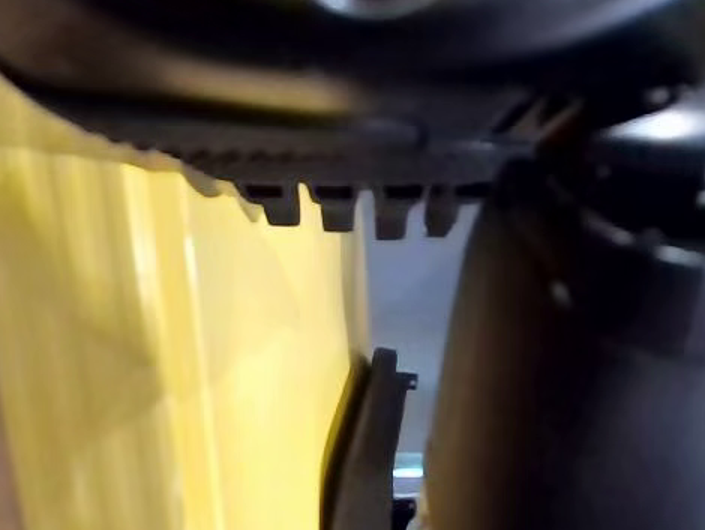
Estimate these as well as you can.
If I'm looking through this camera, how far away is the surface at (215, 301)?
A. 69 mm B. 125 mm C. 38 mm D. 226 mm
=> B. 125 mm
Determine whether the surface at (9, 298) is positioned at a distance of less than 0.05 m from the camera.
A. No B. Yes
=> A. No
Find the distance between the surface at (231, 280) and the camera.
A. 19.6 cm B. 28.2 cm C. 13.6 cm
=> C. 13.6 cm
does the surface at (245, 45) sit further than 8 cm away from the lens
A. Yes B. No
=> B. No
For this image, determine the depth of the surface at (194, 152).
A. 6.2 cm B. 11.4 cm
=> A. 6.2 cm
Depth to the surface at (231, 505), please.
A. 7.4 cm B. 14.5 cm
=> B. 14.5 cm
